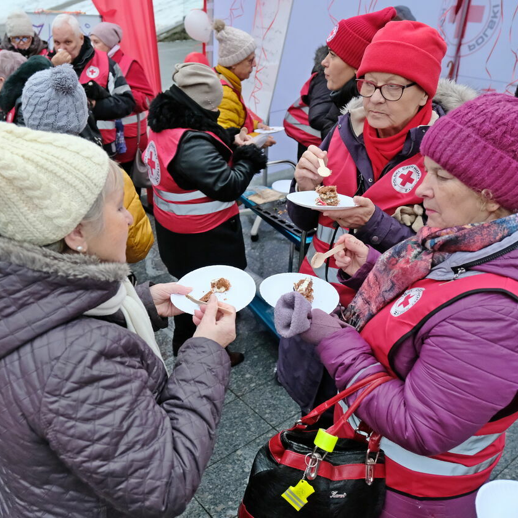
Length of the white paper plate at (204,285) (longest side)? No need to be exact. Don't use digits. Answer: Twenty-one centimetres.
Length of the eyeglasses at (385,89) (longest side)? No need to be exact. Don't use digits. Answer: Fourteen centimetres.
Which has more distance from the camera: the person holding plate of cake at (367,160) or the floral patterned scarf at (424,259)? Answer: The person holding plate of cake.
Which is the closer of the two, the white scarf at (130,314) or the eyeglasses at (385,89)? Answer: The white scarf.
